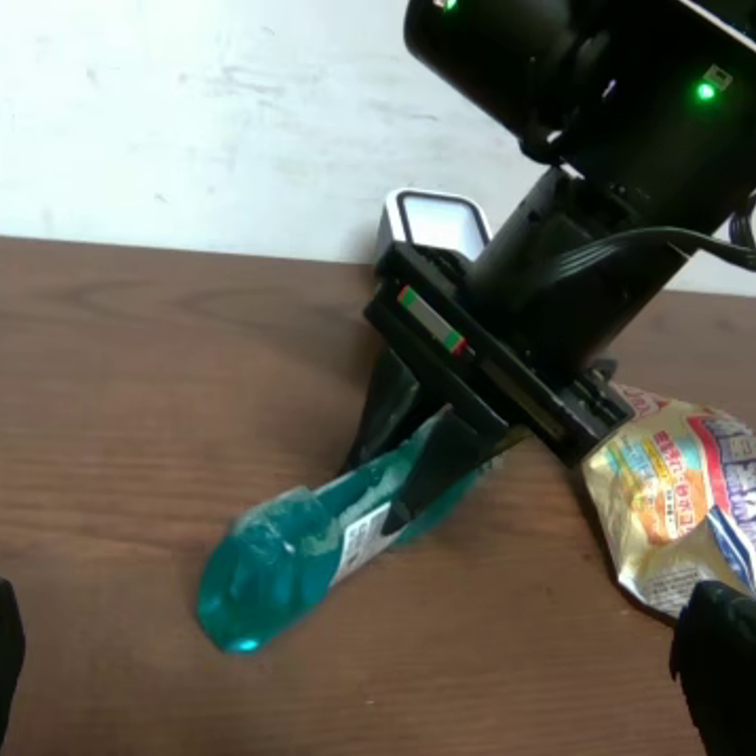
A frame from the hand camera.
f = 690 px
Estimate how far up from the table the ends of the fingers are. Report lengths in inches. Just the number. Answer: 6.7
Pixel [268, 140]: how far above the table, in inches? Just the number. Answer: 4.1
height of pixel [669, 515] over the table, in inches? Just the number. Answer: 1.4
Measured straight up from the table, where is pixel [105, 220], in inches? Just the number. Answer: 0.8
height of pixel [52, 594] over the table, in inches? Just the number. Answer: 0.0
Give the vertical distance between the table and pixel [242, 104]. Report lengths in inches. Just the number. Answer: 5.1
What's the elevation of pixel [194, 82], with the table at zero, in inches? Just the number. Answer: 5.5
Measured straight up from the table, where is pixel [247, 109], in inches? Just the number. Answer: 5.0
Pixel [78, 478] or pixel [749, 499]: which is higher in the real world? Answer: pixel [749, 499]
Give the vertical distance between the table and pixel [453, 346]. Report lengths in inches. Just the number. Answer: 5.5
